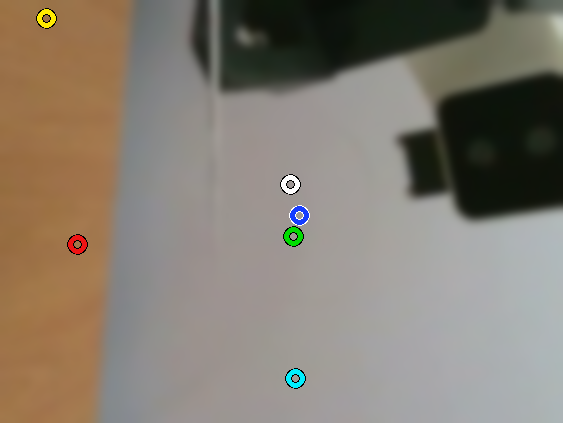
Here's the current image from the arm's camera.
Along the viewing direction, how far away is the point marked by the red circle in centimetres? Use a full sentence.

In camera coordinates, the point marked by the red circle has a depth of 58.5 centimeters.

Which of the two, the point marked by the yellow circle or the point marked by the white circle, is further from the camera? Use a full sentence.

Seen from the camera, of the point marked by the yellow circle and the point marked by the white circle the further one is the point marked by the white circle.

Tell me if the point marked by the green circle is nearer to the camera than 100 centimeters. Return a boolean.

true

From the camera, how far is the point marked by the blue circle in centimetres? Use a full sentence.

The z-distance from the camera to the point marked by the blue circle is 71.0 centimeters.

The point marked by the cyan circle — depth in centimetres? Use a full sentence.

The point marked by the cyan circle appears at a camera distance of 71.3 centimeters.

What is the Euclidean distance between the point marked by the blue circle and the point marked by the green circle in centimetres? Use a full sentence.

A string stretched from the point marked by the blue circle to the point marked by the green circle would measure 2.0 centimeters.

